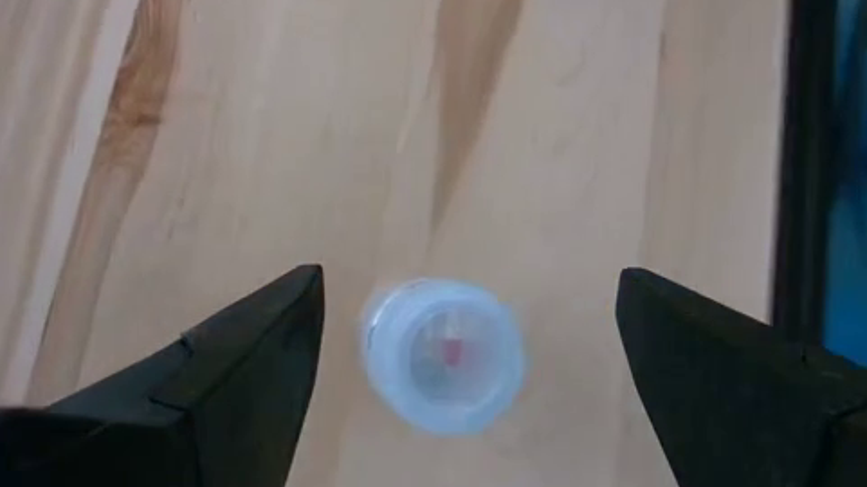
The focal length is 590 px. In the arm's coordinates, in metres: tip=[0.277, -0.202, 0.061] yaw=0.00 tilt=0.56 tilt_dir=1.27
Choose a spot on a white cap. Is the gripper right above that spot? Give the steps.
White cap: at (444, 354)
Going straight down, the gripper lands at: (415, 299)
Offset right in the image ≈ 0.008 m
Offset up in the image ≈ -0.017 m
Image right, in the arm's axes = (cos(yaw), sin(yaw)) = (cos(0.00), sin(0.00)) = (1.000, 0.000)
Image up, in the arm's axes = (-sin(yaw), cos(yaw)) = (0.000, 1.000)
Move = offset right × image right + offset up × image up = 0.008 × (1.000, 0.000) + (-0.017) × (0.000, 1.000) = (0.008, -0.017) m
Target = tip + move = (0.277, -0.202) + (0.008, -0.017) = (0.285, -0.219) m
Distance to move = √(0.008² + (-0.017)²) = 0.019 m
Lined up (within 0.02 m)? 0.019 < 0.02, so yes
